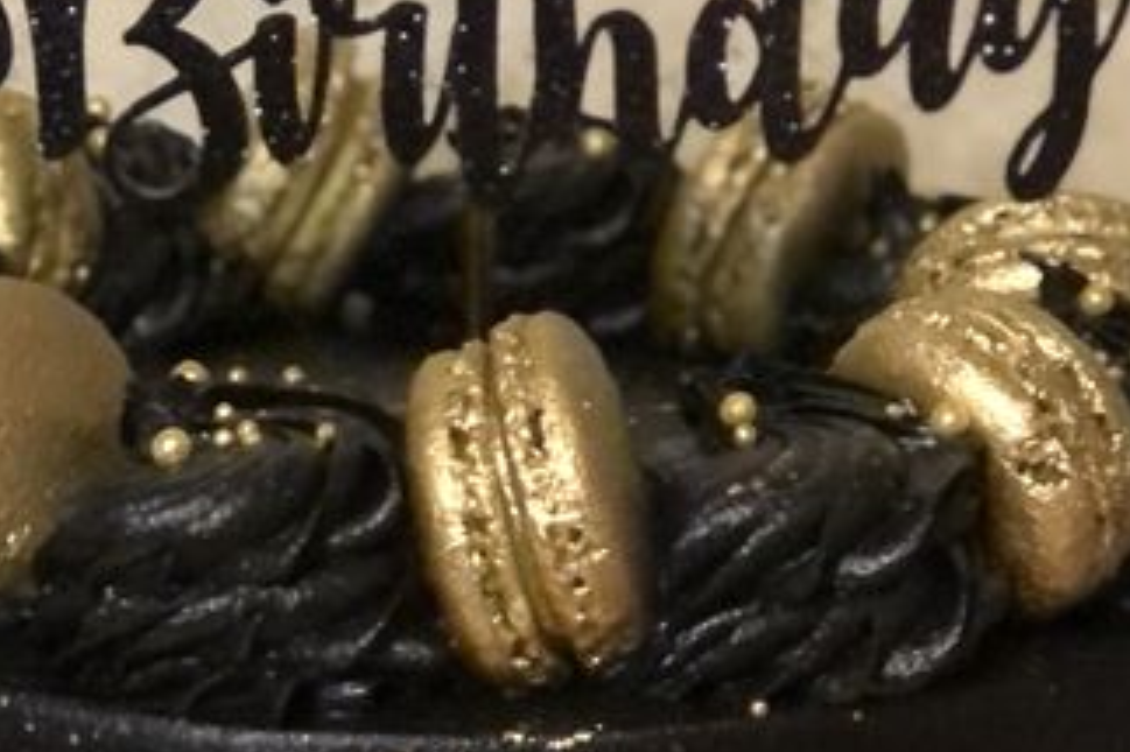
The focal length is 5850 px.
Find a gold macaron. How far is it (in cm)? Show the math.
Pixel: (530, 501)
Edge pixels: (502, 320), (558, 680)
Size in the image = √((558 - 502)² + (680 - 320)²) = 364 px
Real size ≈ 4.4 cm
Depth = focal length · real size / size in the image = 5850 · 4.4 / 364 = 70.7 cm
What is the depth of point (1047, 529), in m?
0.729
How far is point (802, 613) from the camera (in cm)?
71.3
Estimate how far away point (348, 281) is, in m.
0.857
